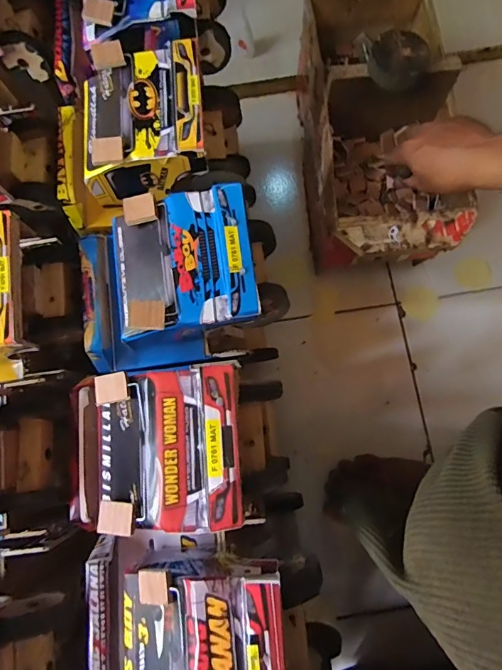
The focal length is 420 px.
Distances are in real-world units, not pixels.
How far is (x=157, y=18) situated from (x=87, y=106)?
0.09 meters

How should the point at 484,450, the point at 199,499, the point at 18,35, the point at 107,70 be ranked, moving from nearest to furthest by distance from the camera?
the point at 484,450, the point at 199,499, the point at 107,70, the point at 18,35

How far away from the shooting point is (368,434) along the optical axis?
0.60 m

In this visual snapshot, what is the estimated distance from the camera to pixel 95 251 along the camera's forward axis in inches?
13.62

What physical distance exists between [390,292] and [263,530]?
377 mm

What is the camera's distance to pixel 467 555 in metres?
0.17

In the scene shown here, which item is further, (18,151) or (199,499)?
(18,151)

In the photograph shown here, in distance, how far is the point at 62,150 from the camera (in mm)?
371

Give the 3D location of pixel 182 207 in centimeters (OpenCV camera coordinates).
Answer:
(-5.0, -9.5, 30.5)

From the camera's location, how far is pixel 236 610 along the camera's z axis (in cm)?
25.5

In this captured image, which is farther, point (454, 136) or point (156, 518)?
point (454, 136)

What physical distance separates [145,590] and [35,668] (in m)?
0.10

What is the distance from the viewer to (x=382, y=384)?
60.5 centimetres

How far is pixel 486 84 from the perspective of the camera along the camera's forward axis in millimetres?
675

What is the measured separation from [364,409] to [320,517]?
0.16m

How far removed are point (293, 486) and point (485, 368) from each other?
32.4cm

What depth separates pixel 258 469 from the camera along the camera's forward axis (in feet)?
1.04

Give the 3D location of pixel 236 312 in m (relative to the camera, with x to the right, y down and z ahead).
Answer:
(-0.010, -0.016, 0.286)

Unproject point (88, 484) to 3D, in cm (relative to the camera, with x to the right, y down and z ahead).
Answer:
(-12.4, 11.3, 32.1)

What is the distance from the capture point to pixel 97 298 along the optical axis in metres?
0.34

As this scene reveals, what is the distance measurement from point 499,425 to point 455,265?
18.58 inches

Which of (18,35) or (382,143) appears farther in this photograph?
(382,143)

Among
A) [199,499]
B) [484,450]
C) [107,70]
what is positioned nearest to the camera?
[484,450]
